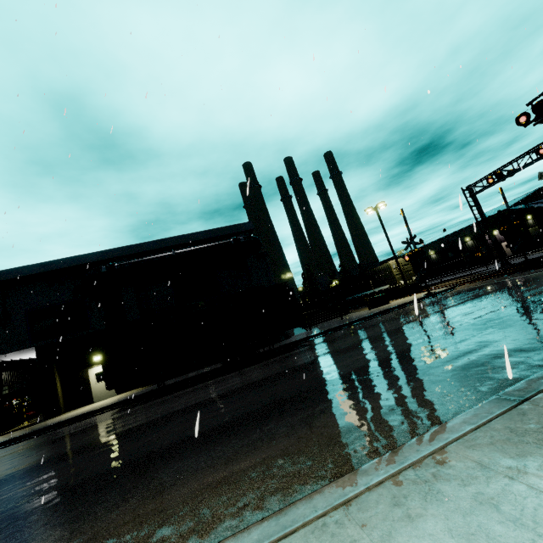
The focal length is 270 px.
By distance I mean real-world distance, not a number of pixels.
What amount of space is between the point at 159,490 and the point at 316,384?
444 centimetres

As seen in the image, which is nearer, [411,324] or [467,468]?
[467,468]

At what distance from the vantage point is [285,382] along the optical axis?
9000 mm

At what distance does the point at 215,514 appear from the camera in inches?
132

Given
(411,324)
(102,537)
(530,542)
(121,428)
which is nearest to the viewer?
(530,542)

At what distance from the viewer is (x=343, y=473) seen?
11.1 feet

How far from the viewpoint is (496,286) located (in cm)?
1641

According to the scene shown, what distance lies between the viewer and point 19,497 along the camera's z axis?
6.05 metres

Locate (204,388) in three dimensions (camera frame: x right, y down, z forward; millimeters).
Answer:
(-3191, 5519, 12844)

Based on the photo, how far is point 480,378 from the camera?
478 cm

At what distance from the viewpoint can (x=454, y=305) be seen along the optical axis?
45.9ft

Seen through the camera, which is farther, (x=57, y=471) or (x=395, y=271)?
(x=395, y=271)

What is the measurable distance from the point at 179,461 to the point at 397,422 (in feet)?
13.6

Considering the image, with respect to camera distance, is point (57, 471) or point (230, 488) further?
point (57, 471)

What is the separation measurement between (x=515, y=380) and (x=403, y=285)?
2672 cm

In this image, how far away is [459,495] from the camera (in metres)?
2.19

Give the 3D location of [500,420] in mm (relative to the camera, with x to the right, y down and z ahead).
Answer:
(2523, 1643, 2996)

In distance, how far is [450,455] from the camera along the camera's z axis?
2.69m

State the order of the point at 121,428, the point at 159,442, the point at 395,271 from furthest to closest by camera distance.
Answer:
the point at 395,271 > the point at 121,428 > the point at 159,442

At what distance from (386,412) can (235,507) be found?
109 inches

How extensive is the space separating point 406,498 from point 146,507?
376cm

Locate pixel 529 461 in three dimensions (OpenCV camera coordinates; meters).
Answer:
(2.19, 1.62, 2.31)

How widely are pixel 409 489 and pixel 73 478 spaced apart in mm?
7441
